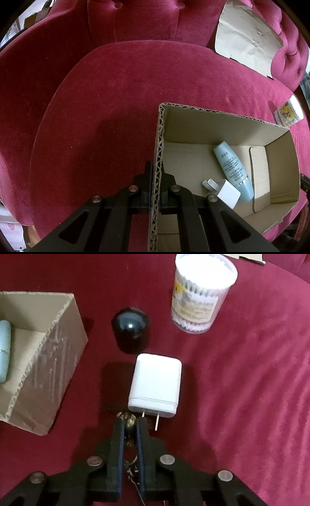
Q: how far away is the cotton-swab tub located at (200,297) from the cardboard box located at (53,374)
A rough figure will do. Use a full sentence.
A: From the cardboard box located at (53,374) to the cotton-swab tub located at (200,297) it is 0.14 metres.
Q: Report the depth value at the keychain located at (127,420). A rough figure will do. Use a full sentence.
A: The keychain located at (127,420) lies at roughly 0.12 metres from the camera.
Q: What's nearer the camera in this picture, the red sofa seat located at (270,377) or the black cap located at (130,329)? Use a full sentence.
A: Of the red sofa seat located at (270,377) and the black cap located at (130,329), the lower depth value goes to the black cap.
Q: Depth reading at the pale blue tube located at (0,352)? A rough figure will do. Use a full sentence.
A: The distance from the camera to the pale blue tube located at (0,352) is 0.16 metres.
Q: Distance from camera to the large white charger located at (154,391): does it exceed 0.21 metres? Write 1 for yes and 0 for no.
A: 0
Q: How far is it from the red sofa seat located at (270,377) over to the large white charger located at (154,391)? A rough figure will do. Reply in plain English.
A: Straight-line distance, the red sofa seat located at (270,377) to the large white charger located at (154,391): 0.15 metres.
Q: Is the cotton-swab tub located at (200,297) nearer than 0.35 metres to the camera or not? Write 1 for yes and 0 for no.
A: 1
